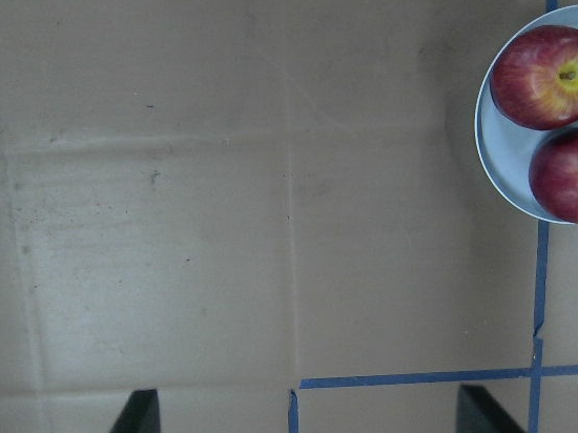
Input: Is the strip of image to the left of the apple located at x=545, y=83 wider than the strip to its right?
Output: yes
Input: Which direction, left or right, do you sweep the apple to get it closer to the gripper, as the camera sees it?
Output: left
